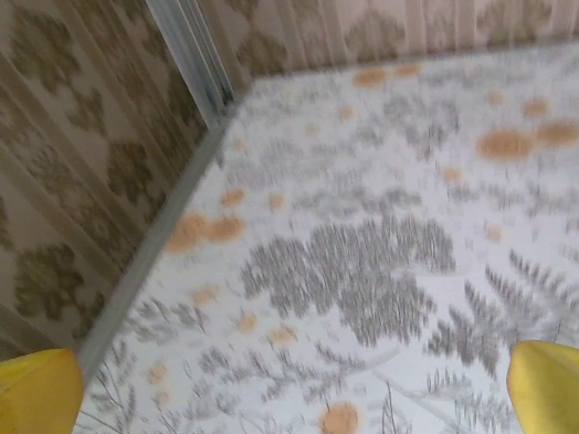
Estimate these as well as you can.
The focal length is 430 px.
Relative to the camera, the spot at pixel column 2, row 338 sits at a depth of 32.6 cm.
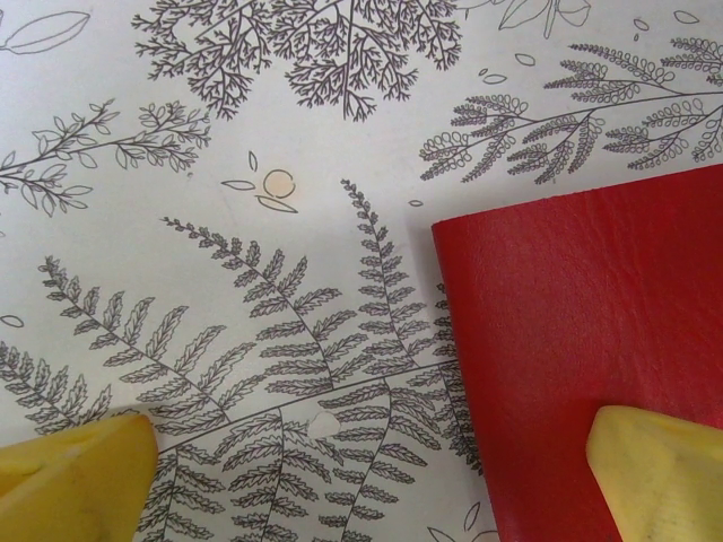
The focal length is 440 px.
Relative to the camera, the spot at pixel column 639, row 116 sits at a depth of 11.5 cm.
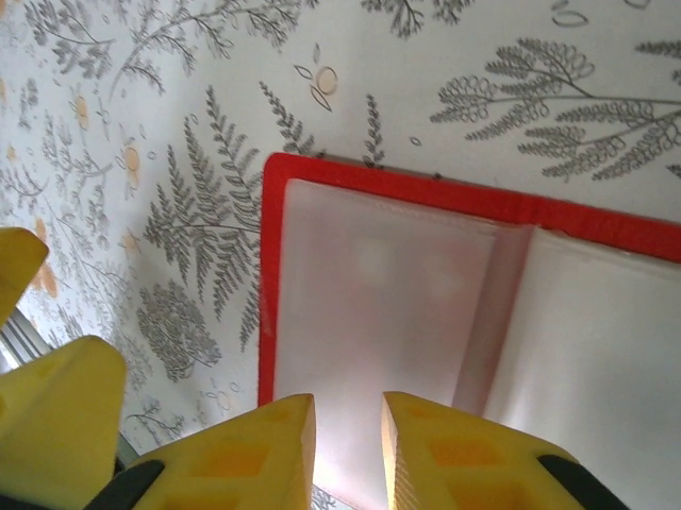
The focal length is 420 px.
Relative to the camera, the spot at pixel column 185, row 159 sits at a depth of 16.9 cm.
